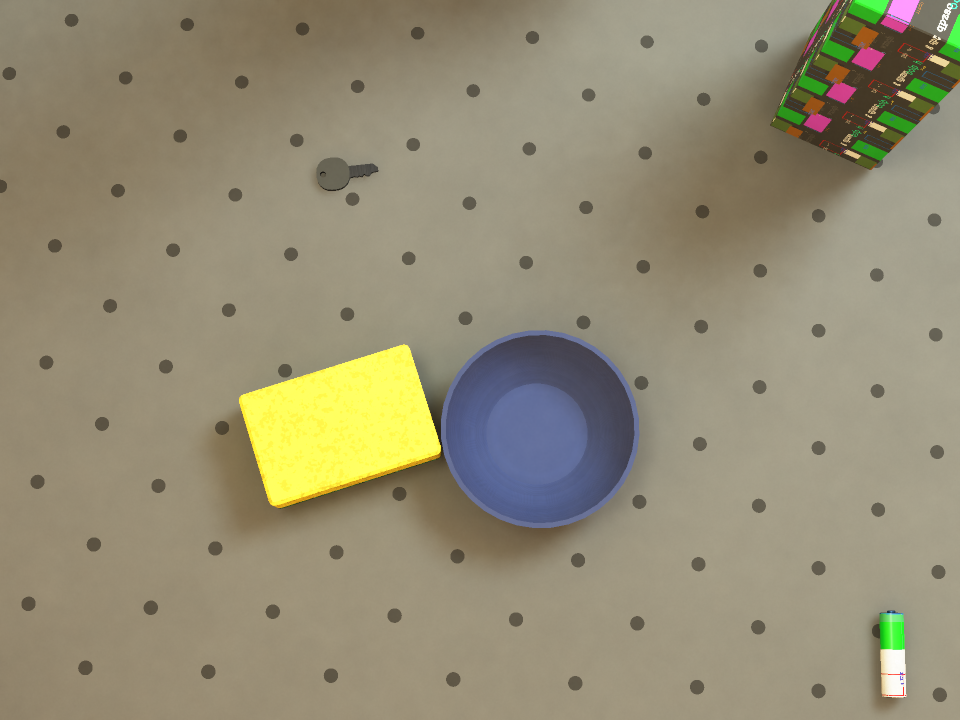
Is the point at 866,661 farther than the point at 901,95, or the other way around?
the point at 866,661

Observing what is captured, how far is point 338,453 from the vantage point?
92.0 centimetres

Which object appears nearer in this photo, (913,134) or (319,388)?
(319,388)

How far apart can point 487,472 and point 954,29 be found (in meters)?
0.370

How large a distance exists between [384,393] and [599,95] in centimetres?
24.1

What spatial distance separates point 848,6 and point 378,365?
0.336 metres

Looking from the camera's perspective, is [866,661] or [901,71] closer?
[901,71]

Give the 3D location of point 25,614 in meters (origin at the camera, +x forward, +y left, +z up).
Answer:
(0.940, 0.275, -0.154)

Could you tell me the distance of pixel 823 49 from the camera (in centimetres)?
85.2

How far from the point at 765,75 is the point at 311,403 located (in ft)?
1.181

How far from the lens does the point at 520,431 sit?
958 mm

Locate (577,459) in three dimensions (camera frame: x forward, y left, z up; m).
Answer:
(0.956, -0.060, -0.061)

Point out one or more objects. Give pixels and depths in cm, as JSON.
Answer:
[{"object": "sponge", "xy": [340, 427], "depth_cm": 92.3}, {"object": "bowl", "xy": [540, 429], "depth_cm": 95.8}]

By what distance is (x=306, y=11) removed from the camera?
0.999 meters

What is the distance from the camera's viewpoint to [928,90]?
0.843 metres

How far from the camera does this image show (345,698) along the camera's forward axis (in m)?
0.936

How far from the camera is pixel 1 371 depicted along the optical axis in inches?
37.83

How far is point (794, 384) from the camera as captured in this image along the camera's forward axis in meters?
0.969
